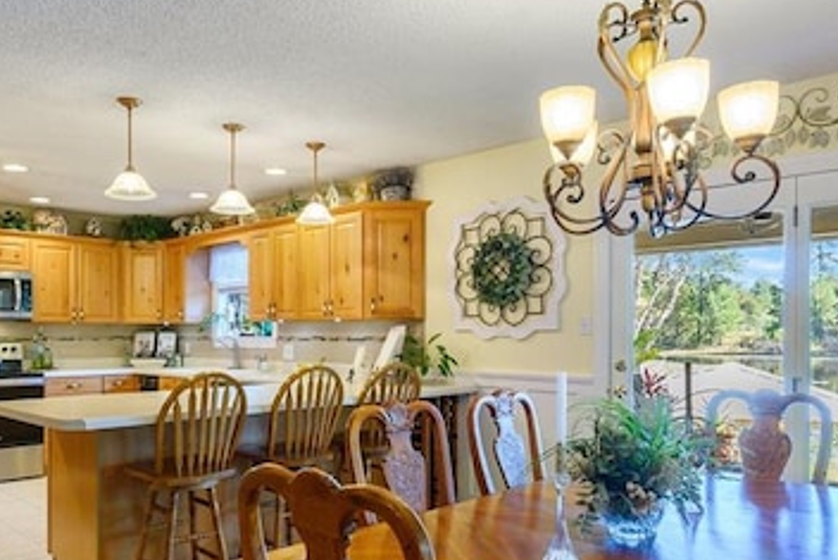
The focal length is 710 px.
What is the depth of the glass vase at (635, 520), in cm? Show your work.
Edges: (596, 516), (664, 516)
True size: about 16.8 cm
Apparent size = 664 - 596 = 68 px
Depth = focal length * true size / apparent size = 710 * 16.8 / 68 = 175.4 cm
